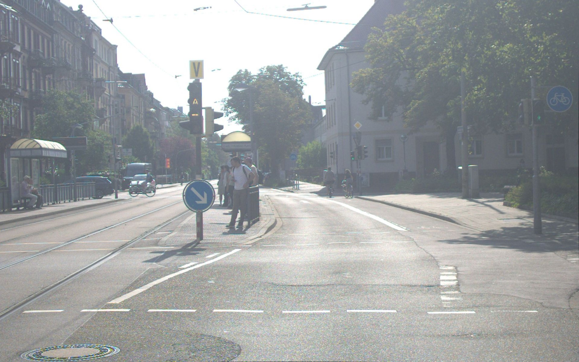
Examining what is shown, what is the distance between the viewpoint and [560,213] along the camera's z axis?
28.3 m

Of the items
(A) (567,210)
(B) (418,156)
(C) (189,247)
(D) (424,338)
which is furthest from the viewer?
(B) (418,156)

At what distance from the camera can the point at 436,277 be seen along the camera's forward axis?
14.6m

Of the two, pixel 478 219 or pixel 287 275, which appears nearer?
pixel 287 275

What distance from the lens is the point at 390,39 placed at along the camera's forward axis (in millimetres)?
68208

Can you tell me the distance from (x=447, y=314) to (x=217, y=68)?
1180 centimetres

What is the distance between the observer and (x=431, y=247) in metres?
19.6

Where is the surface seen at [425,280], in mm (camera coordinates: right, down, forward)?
(1874, 1391, 14078)

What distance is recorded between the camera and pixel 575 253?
17.6 metres

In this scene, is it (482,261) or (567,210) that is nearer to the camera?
(482,261)

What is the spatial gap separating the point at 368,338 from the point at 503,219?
797 inches

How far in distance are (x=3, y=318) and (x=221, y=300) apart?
2503 millimetres

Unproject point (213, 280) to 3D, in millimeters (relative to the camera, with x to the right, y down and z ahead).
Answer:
(-1013, 1391, 14105)

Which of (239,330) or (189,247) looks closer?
(239,330)

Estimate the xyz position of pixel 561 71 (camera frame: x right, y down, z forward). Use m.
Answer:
(7.46, -2.87, 28.11)

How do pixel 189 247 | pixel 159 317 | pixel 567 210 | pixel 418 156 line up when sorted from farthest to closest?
pixel 418 156, pixel 567 210, pixel 189 247, pixel 159 317

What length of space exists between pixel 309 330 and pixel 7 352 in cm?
275

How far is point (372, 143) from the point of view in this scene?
7645cm

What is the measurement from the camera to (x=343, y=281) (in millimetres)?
13635

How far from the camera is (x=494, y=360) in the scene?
27.1ft

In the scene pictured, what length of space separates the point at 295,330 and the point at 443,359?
6.14 ft

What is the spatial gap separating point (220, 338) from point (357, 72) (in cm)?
6848

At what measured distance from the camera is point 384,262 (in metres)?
16.4
